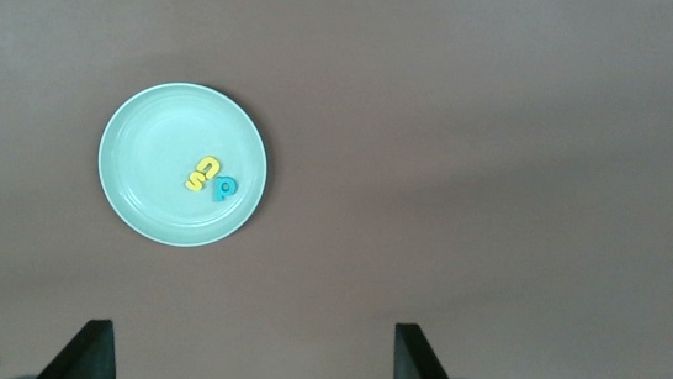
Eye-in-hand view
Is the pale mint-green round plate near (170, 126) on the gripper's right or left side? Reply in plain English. I'm going with left.
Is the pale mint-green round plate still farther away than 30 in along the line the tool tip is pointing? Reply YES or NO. NO.
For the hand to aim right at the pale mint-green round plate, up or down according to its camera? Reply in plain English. The answer is up.
